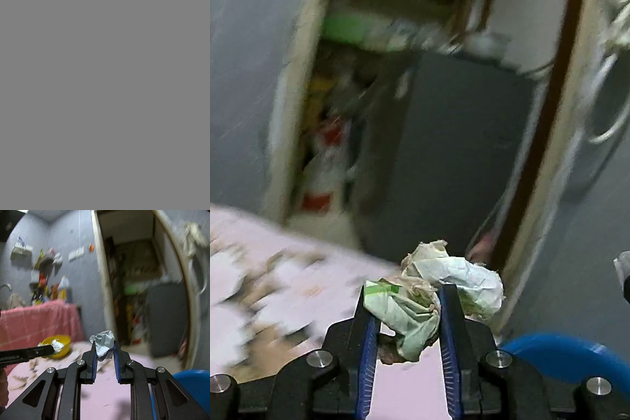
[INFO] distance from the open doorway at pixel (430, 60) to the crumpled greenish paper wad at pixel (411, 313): 104.1 centimeters
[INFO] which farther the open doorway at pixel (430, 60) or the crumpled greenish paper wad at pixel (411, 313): the open doorway
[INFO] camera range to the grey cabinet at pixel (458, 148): 117.3 centimeters
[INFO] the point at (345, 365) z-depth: 7.6 centimeters
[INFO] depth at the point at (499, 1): 152.8 centimeters
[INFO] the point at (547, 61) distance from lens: 116.4 centimeters
